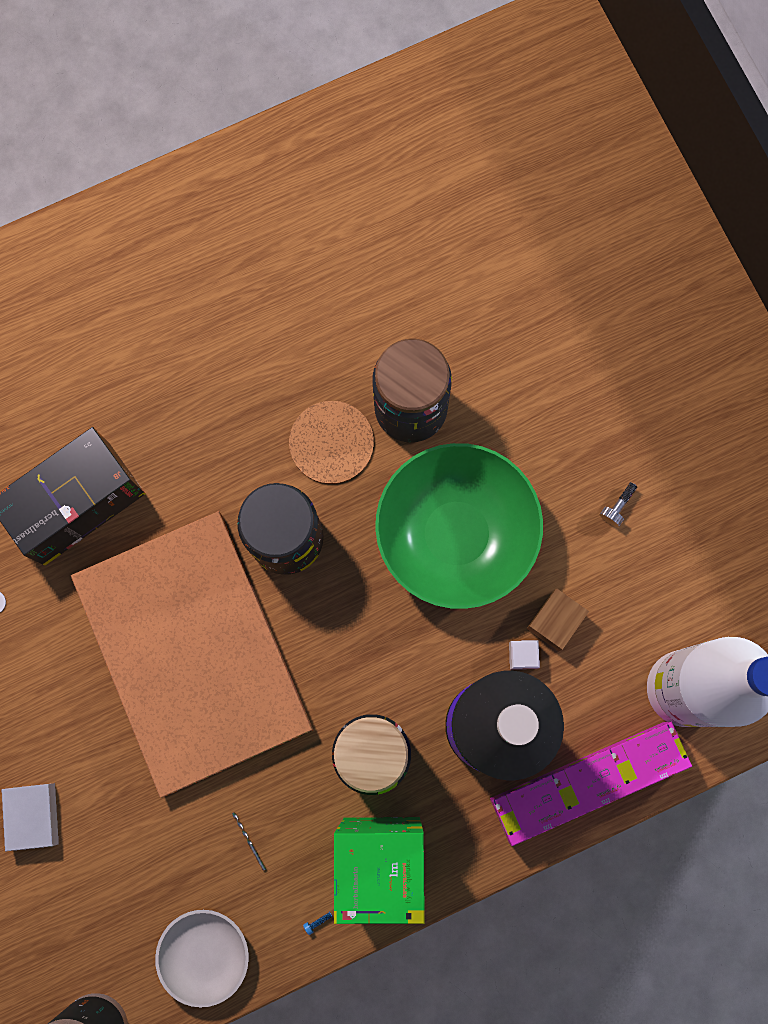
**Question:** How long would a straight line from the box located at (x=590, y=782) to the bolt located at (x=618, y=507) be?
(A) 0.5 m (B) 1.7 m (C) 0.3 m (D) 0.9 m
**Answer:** (C)

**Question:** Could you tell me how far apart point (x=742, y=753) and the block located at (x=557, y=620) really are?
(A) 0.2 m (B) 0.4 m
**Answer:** (A)

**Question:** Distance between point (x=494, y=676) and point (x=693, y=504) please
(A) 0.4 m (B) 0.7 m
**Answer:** (A)

